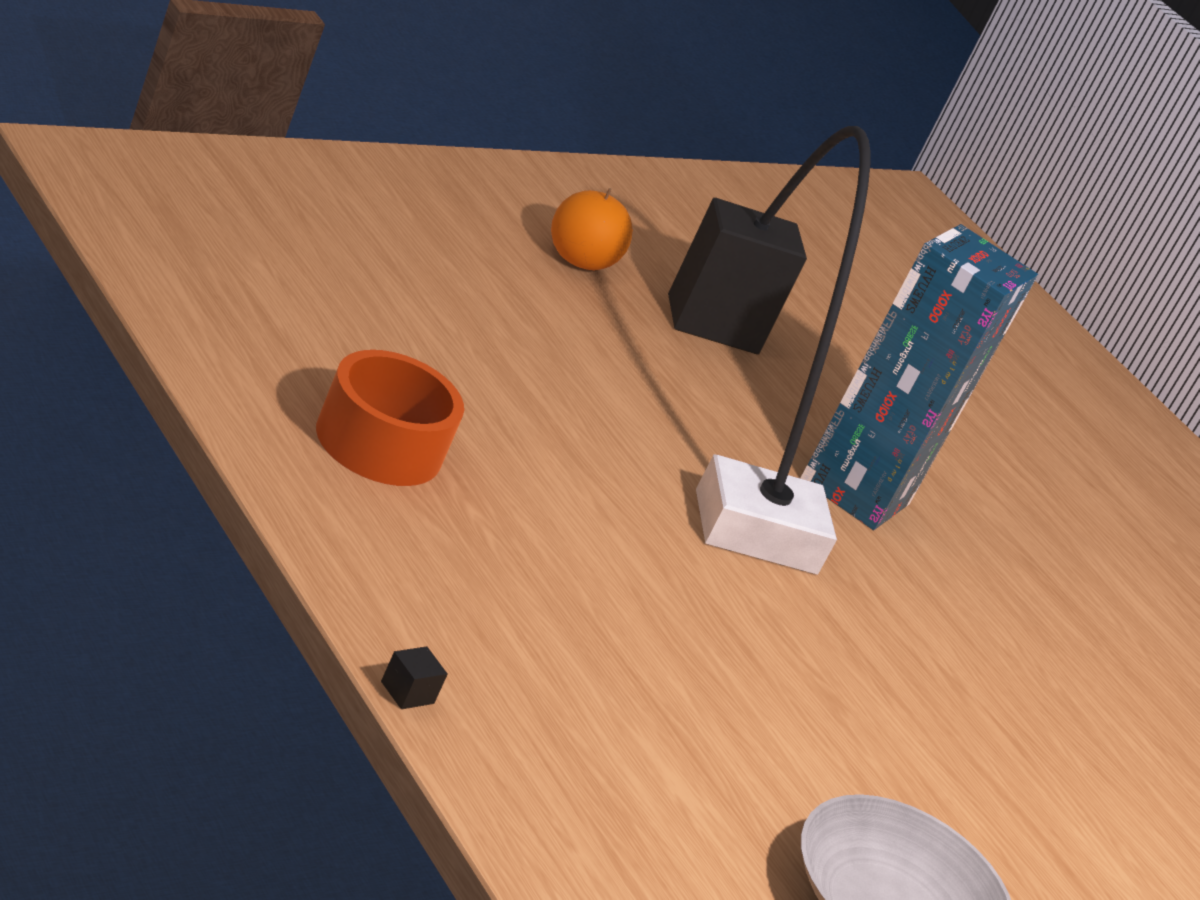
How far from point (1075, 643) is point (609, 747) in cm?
47.5

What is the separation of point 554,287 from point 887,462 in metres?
0.325

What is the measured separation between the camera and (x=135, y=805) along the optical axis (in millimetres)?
2548

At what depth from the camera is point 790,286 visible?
1961 mm

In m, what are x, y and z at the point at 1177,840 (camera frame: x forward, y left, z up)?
(1.657, -0.398, -0.269)

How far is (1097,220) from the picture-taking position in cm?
227.7

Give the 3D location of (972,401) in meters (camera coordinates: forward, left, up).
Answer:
(2.079, -0.322, 0.042)

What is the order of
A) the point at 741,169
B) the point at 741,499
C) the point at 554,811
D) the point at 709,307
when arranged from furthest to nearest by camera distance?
1. the point at 741,169
2. the point at 709,307
3. the point at 741,499
4. the point at 554,811

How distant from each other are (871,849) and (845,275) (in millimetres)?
416

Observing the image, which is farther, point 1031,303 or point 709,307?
point 1031,303

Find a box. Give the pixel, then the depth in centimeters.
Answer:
(918, 374), 177.9 centimeters

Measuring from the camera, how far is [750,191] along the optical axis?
2.257m

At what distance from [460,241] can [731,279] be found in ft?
0.732

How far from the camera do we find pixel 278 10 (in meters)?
3.354

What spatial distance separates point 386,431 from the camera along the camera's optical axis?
1618 millimetres

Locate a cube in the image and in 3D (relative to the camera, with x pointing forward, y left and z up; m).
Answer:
(414,677), at (1.444, 0.111, -0.137)

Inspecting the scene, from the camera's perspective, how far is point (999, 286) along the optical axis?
5.685 feet

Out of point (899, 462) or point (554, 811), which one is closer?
point (554, 811)

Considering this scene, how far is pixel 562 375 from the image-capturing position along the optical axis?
6.070ft
